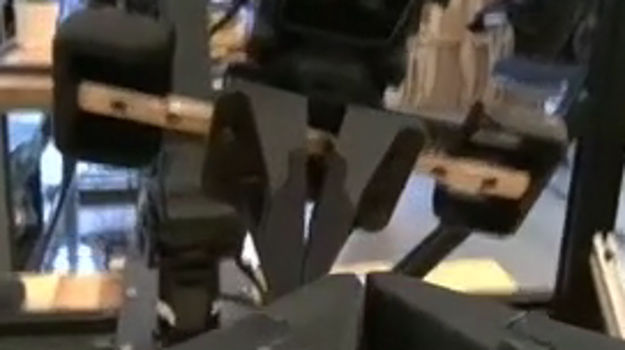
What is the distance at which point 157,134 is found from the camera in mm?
276

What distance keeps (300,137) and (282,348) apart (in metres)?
0.185

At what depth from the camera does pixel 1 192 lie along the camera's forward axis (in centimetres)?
186.5

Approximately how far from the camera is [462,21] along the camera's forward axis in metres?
4.146

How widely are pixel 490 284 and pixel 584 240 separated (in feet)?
0.419

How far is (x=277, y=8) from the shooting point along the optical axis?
0.255 m

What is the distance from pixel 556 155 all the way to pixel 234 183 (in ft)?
0.387

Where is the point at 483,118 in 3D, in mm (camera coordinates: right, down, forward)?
(62, -21, 275)

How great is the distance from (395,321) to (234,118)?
0.573 ft

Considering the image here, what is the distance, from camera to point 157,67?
0.261 metres

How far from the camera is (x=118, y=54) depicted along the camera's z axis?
0.256 m

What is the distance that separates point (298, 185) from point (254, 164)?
19mm

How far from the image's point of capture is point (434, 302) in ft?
0.278

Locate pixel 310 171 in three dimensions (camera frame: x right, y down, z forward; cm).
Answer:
(-0.1, -0.1, 25.6)

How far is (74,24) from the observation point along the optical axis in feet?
0.829

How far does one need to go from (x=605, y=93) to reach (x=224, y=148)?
1.578 ft

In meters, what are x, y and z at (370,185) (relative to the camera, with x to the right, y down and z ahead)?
(0.019, 0.003, 0.249)

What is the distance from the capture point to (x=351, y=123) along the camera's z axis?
0.256 m
